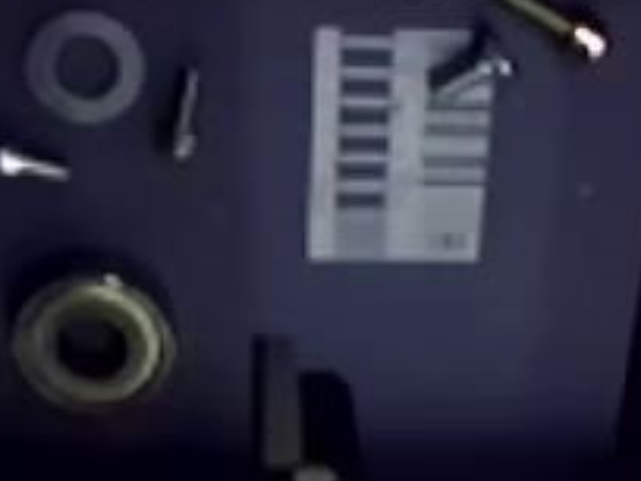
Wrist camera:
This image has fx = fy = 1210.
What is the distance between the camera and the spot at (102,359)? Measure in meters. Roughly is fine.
0.26m.
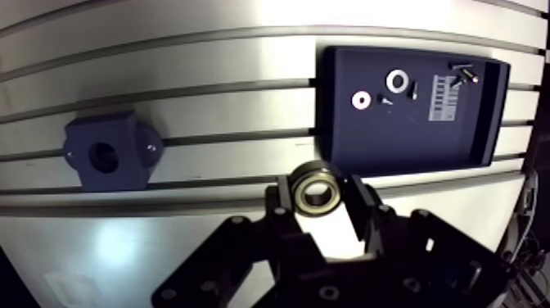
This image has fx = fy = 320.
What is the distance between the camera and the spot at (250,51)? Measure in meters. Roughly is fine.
0.27m.
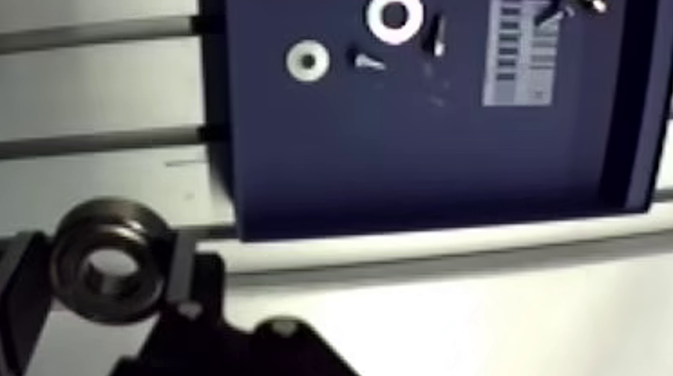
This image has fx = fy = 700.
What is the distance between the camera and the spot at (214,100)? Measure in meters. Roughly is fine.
0.30m.
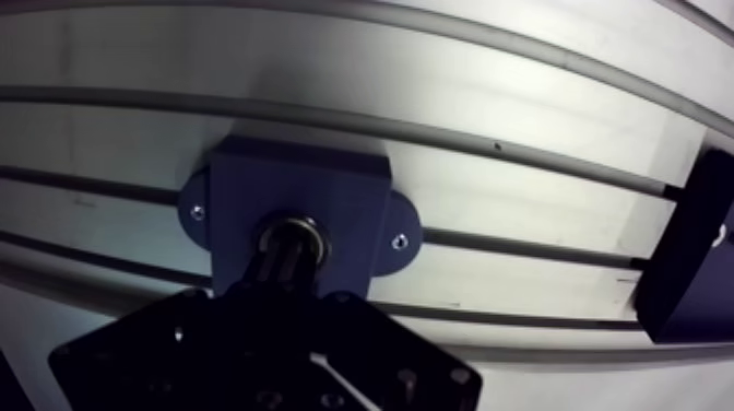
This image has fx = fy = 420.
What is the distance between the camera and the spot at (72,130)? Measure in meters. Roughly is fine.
0.18m.
